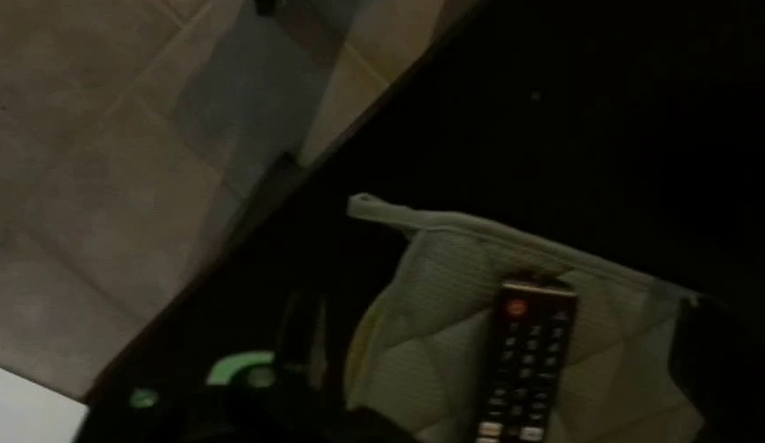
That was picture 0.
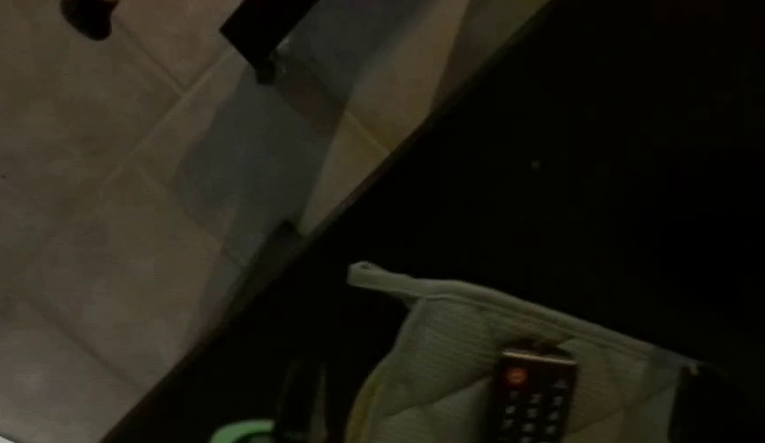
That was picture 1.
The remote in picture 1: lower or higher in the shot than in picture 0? lower
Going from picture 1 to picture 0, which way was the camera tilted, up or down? down
